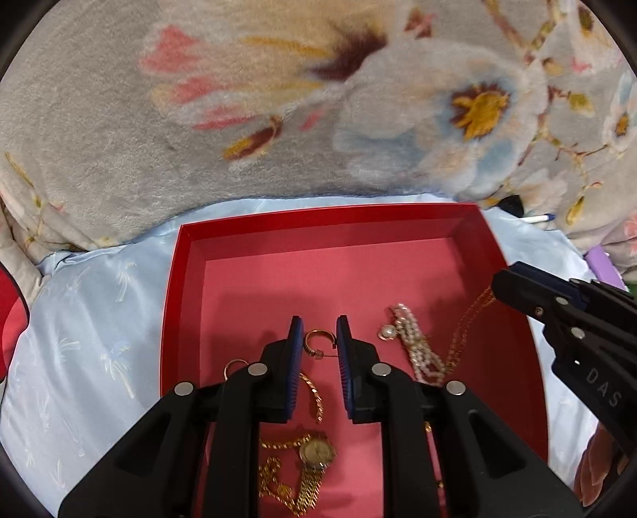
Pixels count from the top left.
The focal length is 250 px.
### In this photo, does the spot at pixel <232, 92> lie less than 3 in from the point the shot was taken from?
Nope

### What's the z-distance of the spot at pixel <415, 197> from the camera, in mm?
232 mm

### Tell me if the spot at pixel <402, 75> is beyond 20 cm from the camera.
Nope

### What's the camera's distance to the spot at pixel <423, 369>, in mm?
149 mm

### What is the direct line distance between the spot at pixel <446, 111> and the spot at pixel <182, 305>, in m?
0.249 m

